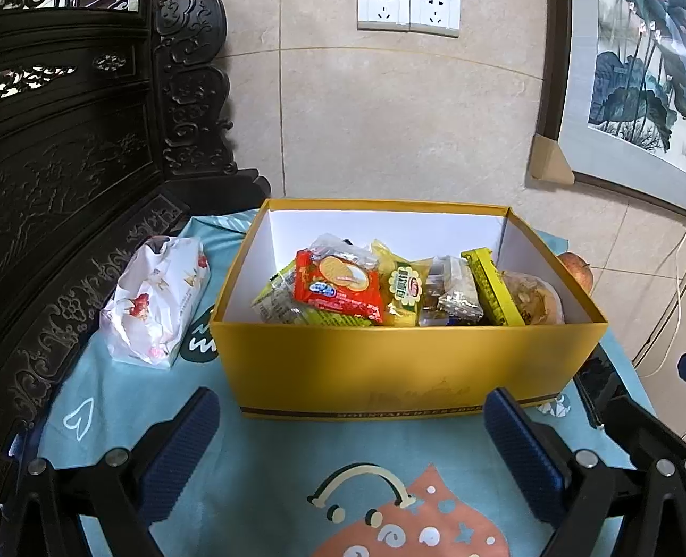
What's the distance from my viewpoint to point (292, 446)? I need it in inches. 10.1 in
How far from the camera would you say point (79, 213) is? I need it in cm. 31.1 cm
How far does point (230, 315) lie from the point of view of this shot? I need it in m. 0.249 m
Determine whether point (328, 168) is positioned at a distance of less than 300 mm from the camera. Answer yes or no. no
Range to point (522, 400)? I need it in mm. 272 mm
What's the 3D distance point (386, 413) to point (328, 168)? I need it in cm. 45.5 cm
